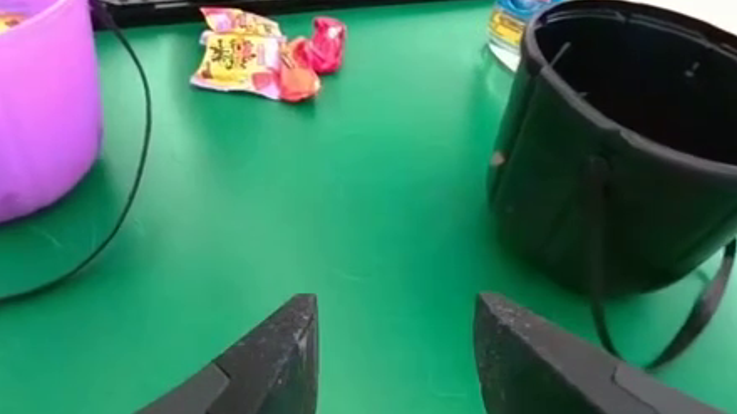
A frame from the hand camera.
how far away is point column 27, row 213 from the camera in this shot
Answer: about 329 mm
What's the depth to point column 704, row 146?
Answer: about 394 mm
Estimate the camera's range to point column 459, row 384.
Answer: about 309 mm
Between point column 454, row 336 and point column 459, row 384, what's the distance?
Answer: about 33 mm
Camera-to-point column 74, row 7 range?
Answer: about 286 mm
Tell me the distance between the camera and point column 309, row 44.
Answer: about 512 mm
Let me know the depth of point column 454, row 336.
Answer: about 332 mm
How far is point column 309, row 44 away from point column 354, row 337?
Answer: about 302 mm
